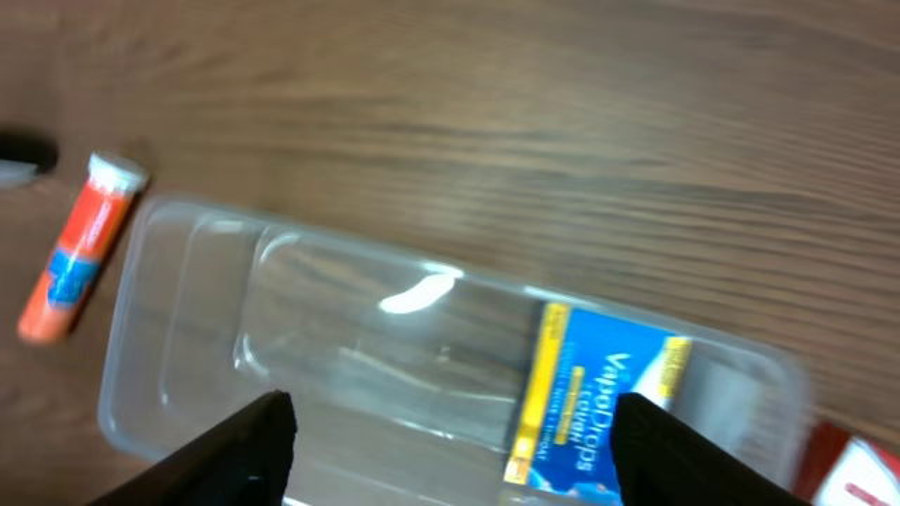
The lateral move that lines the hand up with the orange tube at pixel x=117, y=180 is 22 centimetres left.
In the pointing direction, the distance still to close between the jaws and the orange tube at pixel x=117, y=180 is 22 centimetres.
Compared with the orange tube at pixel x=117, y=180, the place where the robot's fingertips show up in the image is lower.
